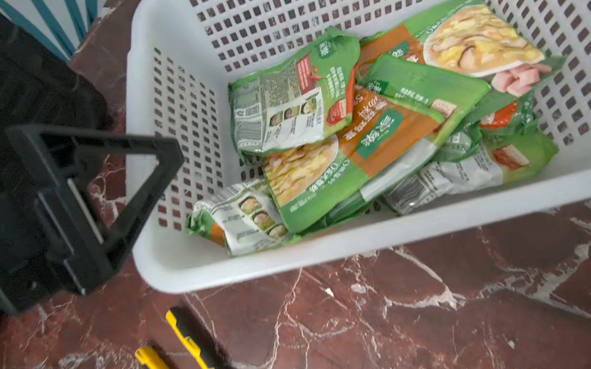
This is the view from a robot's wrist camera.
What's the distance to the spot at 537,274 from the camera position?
24.8 cm
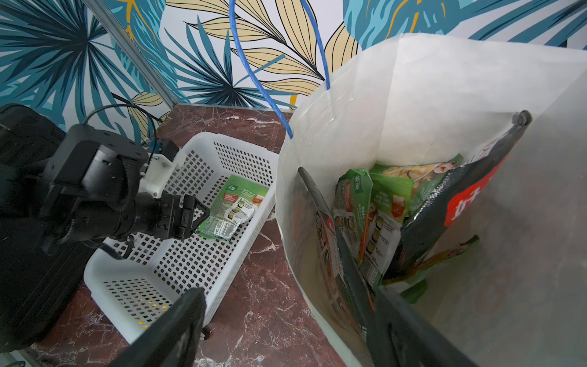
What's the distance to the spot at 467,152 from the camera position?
29.6 cm
